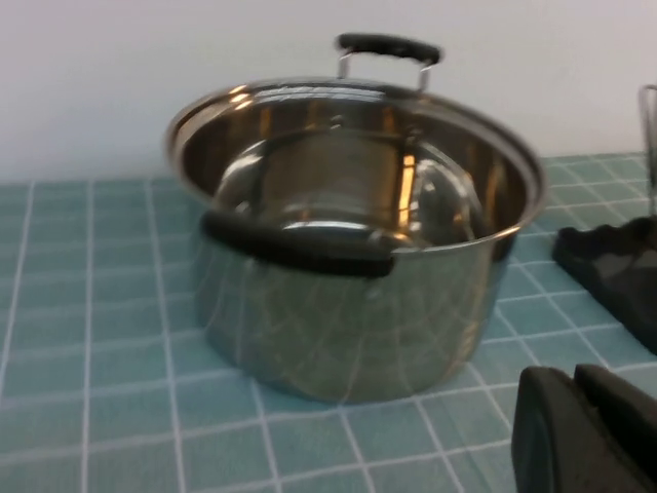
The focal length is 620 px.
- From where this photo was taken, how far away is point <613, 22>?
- 659 millimetres
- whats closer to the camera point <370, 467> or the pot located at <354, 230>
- point <370, 467>
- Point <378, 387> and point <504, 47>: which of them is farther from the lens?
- point <504, 47>
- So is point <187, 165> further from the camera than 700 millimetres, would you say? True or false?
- false
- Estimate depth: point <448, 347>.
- 384 millimetres
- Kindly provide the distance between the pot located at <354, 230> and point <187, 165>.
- 188 millimetres
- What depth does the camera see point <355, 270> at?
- 253 millimetres
